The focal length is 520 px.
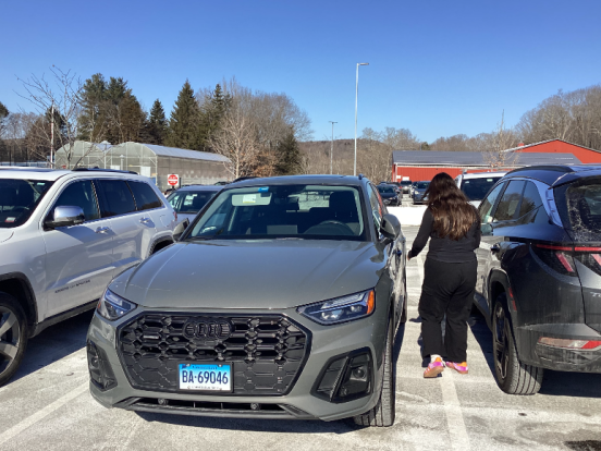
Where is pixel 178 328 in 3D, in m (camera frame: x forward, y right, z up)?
(2.96, -0.70, -0.58)

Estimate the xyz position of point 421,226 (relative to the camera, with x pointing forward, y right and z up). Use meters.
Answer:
(4.43, 1.04, 0.00)

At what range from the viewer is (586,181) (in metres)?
3.64

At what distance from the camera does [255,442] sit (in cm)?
330

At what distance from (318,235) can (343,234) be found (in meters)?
0.21

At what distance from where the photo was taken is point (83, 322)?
6297mm

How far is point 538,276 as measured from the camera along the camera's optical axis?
3.46 meters

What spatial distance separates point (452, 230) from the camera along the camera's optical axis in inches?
167

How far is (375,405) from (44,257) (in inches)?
131

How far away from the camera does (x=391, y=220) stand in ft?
14.8

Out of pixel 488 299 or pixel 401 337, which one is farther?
pixel 401 337

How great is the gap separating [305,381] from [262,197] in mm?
2250

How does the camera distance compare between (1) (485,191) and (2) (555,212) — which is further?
(1) (485,191)

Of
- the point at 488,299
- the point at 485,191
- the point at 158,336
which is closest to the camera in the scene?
the point at 158,336

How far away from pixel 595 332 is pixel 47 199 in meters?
4.86

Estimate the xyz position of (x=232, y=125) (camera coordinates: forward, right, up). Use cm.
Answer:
(4606, -602, 883)

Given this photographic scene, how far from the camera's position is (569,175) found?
377 cm

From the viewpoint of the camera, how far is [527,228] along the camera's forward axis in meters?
3.92

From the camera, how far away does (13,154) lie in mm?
69824

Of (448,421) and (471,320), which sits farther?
(471,320)

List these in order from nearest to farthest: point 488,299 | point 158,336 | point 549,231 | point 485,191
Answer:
1. point 158,336
2. point 549,231
3. point 488,299
4. point 485,191

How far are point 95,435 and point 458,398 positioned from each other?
2.66 metres

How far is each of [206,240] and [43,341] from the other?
2530 mm
